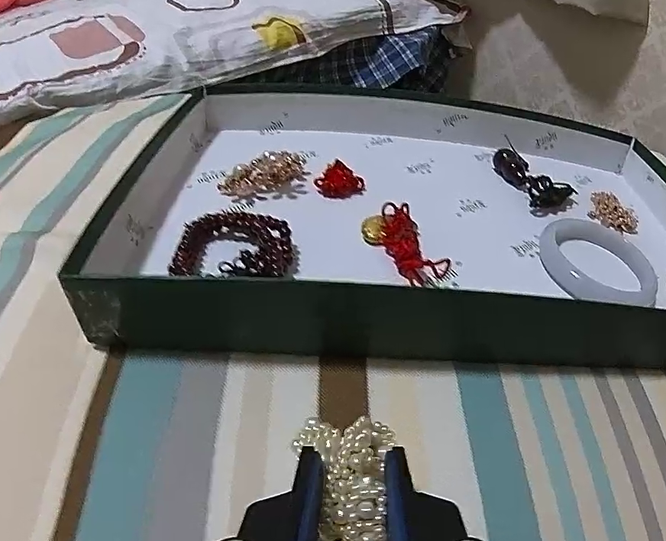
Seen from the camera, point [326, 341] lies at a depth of 6.4 inches.
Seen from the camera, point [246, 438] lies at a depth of 5.6 inches.
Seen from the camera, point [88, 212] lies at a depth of 9.6 inches.
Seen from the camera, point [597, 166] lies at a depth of 13.0 inches.
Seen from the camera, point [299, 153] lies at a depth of 11.7 inches.
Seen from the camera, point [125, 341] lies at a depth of 6.5 inches.
